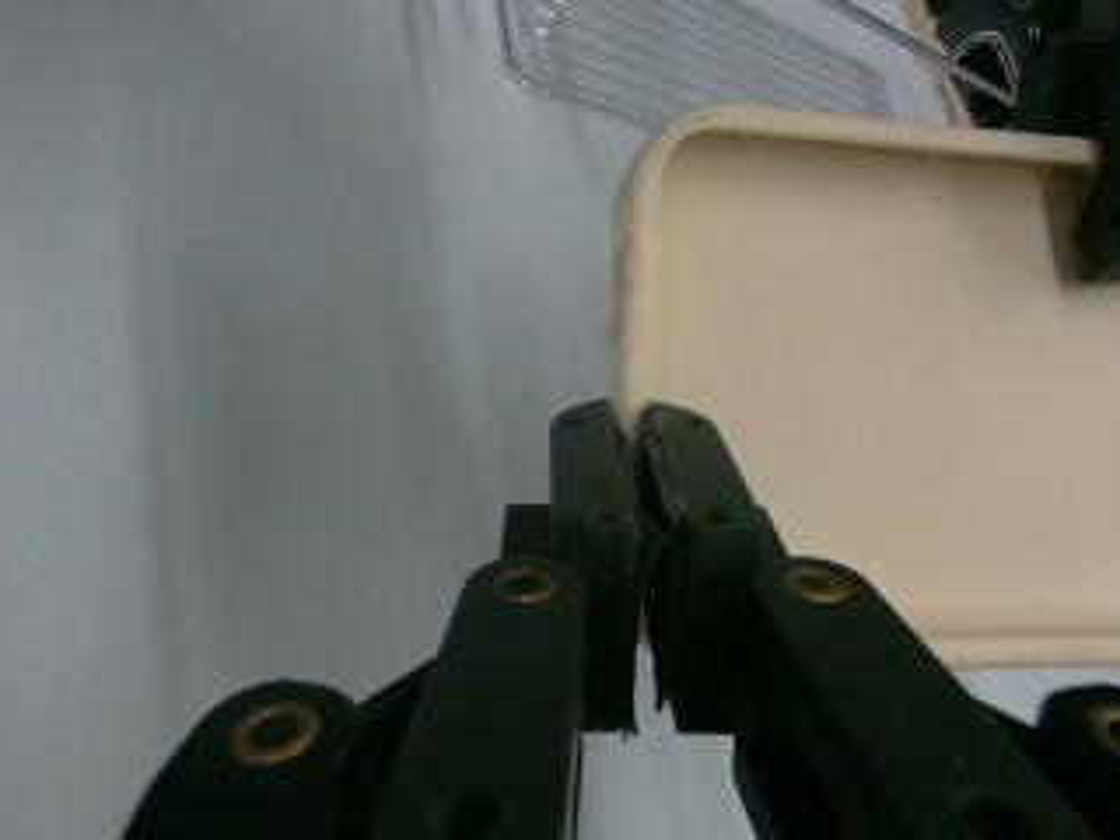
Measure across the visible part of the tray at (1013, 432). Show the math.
Real size ≈ 6.9 cm
Edges: (959, 131), (959, 663)
Apparent size = 663 − 131 = 532 px
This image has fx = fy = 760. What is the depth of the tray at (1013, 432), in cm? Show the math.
Distance = focal length × real size / apparent size = 760 × 6.9 / 532 = 9.9 cm
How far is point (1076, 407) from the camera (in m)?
0.11
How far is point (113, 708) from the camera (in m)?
0.14
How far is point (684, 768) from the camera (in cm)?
19.7
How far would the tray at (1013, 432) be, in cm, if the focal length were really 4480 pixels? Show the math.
Distance = focal length × real size / apparent size = 4480 × 6.9 / 532 = 58.1 cm
